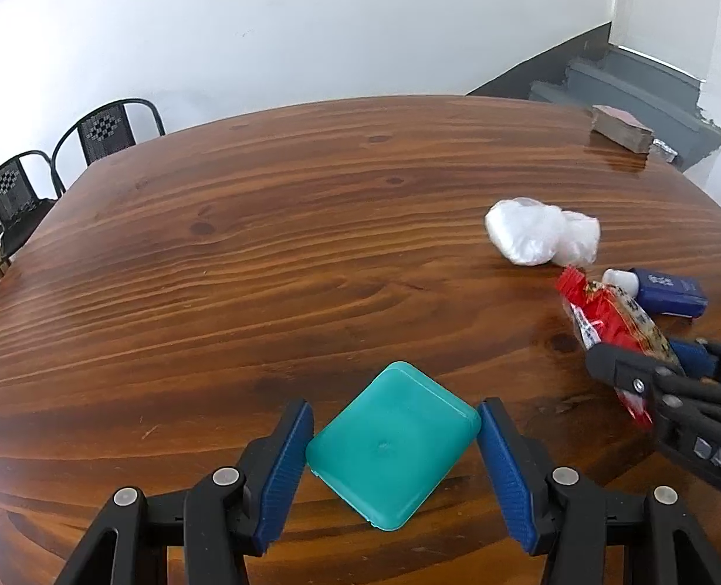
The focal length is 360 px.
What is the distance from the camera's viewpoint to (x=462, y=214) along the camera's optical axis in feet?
0.887

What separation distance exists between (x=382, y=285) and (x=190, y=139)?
430 mm

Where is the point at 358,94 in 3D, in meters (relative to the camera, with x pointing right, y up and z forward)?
(-0.028, 0.948, 1.537)

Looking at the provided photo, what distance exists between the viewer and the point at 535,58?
4.624 ft

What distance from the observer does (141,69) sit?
49.35 inches

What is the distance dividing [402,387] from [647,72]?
78.99 inches

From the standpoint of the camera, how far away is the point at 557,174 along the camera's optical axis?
0.328 meters

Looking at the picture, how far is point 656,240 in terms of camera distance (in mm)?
248

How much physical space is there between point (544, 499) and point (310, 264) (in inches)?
7.84

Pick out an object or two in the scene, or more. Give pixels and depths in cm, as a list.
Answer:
- large brown wooden table [222,274]: 23.6 cm
- teal square box [392,450]: 9.9 cm
- packet [603,315]: 15.7 cm

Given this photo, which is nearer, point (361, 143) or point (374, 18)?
point (361, 143)

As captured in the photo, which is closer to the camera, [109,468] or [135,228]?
[109,468]

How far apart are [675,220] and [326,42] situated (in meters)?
1.584

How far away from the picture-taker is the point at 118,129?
4.266 feet

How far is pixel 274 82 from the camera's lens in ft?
4.760

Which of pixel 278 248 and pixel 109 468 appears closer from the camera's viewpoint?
pixel 109 468

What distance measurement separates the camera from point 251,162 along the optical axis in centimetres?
37.0

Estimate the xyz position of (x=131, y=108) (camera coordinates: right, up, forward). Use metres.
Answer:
(-1.131, 0.906, 1.328)
